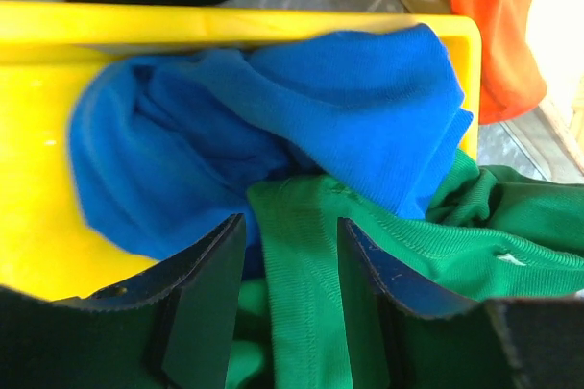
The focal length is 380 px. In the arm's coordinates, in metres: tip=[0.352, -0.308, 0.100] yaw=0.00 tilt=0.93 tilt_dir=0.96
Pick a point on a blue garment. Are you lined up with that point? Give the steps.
Blue garment: pixel (176, 133)
Where the gripper would land if lowered vertically: (244, 205)
Error right in the picture ≈ -0.028 m
Error up in the picture ≈ 0.034 m
Picture right, in the arm's axes = (cos(yaw), sin(yaw)) = (cos(0.00), sin(0.00)) = (1.000, 0.000)
Picture up, in the arm's axes = (-sin(yaw), cos(yaw)) = (0.000, 1.000)
Move = error right × picture right + error up × picture up = -0.028 × (1.000, 0.000) + 0.034 × (0.000, 1.000) = (-0.028, 0.034) m
Goal = tip + move = (0.352, -0.308) + (-0.028, 0.034) = (0.324, -0.274) m
Length of the move = √((-0.028)² + 0.034²) = 0.044 m
Lined up (within 0.02 m)? 0.044 ≥ 0.02, so no
